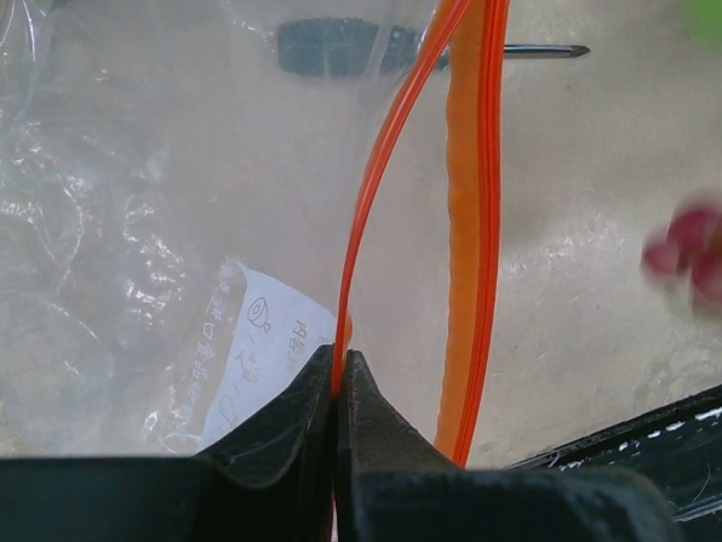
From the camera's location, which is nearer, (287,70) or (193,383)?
(287,70)

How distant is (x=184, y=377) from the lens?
30.8cm

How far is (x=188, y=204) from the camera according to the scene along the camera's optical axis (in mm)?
285

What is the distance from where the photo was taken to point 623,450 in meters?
0.324

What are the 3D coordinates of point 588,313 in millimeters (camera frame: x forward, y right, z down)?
(306, 134, 25)

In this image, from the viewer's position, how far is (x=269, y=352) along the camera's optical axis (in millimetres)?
306

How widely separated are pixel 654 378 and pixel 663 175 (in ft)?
0.406

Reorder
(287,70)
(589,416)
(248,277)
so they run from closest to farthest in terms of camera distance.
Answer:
(287,70) → (248,277) → (589,416)

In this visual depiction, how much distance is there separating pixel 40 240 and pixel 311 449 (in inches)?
10.59

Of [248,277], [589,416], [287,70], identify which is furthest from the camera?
[589,416]

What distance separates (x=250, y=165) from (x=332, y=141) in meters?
0.046

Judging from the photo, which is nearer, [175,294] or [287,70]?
[287,70]

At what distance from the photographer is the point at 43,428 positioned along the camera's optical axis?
0.312 meters

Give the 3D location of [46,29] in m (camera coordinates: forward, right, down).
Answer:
(0.263, -0.159, -0.122)

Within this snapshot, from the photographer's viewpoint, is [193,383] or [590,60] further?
[193,383]

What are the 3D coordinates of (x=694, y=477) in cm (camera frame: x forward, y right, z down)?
(32.7, 21.2, 13.1)

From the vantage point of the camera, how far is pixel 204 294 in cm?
29.7

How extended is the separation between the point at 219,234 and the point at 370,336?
10.3 centimetres

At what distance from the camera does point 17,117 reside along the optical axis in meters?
0.272

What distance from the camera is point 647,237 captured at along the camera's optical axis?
297mm

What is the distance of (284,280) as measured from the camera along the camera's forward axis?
0.296 meters

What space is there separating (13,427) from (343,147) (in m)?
0.255

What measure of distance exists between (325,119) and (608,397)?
237 millimetres
